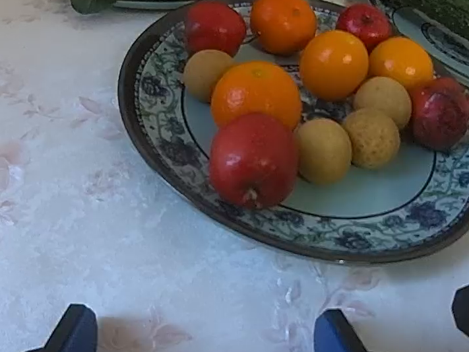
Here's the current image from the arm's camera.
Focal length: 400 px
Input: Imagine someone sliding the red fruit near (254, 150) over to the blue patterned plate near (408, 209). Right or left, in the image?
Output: Right.
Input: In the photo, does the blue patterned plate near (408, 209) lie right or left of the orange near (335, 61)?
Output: Right.
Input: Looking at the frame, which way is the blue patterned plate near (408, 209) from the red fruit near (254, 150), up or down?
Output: Down.
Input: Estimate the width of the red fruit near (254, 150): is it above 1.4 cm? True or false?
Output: True.
